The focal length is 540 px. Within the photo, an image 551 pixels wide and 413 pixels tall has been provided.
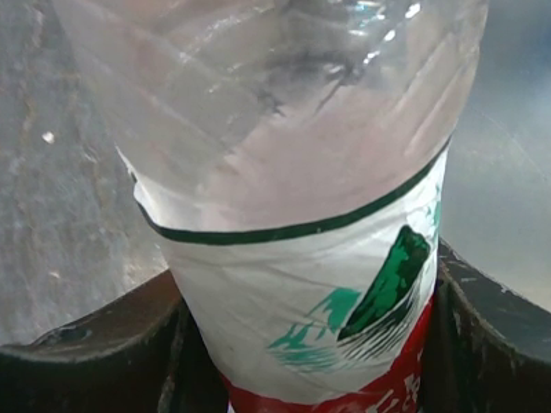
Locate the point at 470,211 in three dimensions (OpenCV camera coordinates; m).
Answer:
(0.178, 0.005, 0.480)

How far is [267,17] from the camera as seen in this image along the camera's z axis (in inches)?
2.39

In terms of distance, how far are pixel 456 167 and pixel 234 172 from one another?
461mm

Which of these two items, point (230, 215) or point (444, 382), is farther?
point (444, 382)

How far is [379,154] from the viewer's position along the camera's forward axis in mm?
66

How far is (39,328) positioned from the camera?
1.178 ft

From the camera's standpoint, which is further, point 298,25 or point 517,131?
point 517,131

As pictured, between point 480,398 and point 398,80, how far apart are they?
0.05m

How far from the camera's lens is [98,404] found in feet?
0.18

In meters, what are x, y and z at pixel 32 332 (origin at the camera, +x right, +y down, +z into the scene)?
(-0.150, 0.077, 0.357)

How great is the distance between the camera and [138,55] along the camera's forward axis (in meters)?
0.06

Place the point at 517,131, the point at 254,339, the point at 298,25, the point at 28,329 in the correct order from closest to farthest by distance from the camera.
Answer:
the point at 298,25 → the point at 254,339 → the point at 28,329 → the point at 517,131

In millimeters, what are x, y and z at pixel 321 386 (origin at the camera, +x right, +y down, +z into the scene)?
(8, 29, 89)

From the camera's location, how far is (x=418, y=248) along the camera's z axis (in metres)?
0.08

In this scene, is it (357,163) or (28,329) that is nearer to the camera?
(357,163)

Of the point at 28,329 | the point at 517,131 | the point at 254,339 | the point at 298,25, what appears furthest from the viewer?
the point at 517,131

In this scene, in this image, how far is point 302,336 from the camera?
0.263 ft

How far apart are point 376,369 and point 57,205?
340mm

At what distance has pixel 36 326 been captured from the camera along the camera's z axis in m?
0.36

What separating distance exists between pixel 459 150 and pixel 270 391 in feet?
1.48

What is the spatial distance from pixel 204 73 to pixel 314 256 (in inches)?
1.03

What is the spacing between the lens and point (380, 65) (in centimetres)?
6.4
